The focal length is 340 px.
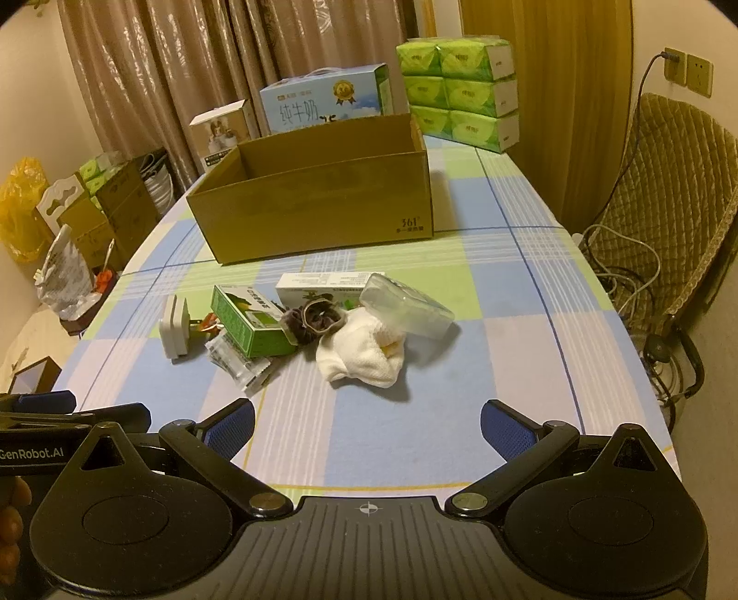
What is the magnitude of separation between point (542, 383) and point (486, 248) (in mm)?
214

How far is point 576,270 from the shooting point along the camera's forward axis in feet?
1.233

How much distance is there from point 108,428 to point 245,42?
169.8 cm

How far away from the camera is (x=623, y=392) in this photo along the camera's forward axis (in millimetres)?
254

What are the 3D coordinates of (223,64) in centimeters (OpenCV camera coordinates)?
(-68.2, -120.8, 119.9)

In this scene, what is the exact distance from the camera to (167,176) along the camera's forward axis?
1.423 m

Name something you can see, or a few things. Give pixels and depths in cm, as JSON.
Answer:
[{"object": "white cloth", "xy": [362, 353], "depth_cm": 28.0}]

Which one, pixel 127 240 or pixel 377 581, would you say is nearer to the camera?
pixel 377 581

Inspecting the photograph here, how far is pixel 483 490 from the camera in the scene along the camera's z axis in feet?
0.200

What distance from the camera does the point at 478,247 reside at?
0.436 metres

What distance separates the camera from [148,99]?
122.6 centimetres

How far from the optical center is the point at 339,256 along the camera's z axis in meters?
0.472

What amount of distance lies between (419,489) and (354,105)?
0.693 meters

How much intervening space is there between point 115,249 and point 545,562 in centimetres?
149.3

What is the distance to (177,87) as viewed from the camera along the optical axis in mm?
1220

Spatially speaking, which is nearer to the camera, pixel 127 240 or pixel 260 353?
pixel 260 353

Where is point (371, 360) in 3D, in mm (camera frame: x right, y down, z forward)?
(3, 33, 276)

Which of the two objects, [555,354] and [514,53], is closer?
[555,354]
